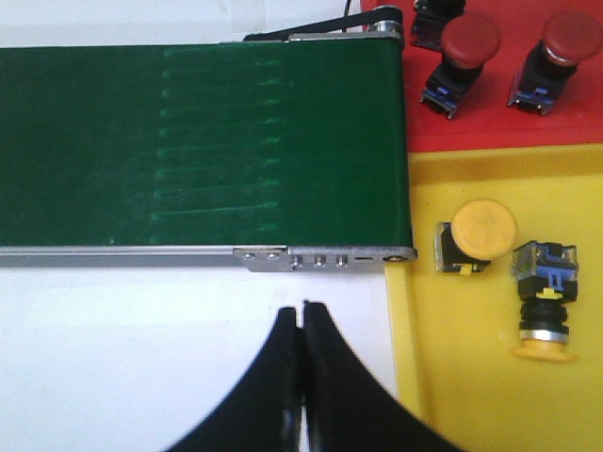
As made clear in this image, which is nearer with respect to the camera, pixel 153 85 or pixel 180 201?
pixel 180 201

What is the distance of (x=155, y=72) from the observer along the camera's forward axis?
32.3cm

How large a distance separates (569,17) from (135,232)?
31.4 centimetres

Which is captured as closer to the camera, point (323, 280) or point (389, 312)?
point (389, 312)

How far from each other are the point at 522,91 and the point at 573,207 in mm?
95

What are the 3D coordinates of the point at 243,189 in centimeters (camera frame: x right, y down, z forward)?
(-3.5, -1.6, 29.7)

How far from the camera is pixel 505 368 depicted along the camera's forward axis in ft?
1.056

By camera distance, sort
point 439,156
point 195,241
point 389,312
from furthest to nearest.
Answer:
point 439,156 → point 389,312 → point 195,241

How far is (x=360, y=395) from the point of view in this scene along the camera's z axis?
0.242 ft

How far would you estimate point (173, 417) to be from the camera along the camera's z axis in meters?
0.329

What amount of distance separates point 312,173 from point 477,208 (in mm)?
102

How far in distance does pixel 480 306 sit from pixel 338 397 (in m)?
0.291

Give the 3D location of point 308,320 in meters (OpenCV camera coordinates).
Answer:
(0.002, 0.024, 0.103)

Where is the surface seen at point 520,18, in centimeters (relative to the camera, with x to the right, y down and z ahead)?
(18.9, -16.7, 39.8)

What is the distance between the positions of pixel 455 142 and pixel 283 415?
12.03 inches

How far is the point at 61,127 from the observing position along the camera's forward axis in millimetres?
316

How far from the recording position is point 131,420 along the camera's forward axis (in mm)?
330

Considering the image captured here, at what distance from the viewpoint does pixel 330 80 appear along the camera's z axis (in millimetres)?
315

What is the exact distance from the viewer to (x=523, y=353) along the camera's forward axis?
298mm

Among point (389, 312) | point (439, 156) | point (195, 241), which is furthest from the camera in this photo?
point (439, 156)

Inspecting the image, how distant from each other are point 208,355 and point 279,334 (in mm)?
263

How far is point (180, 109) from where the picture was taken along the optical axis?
315 millimetres

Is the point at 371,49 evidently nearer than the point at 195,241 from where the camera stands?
No
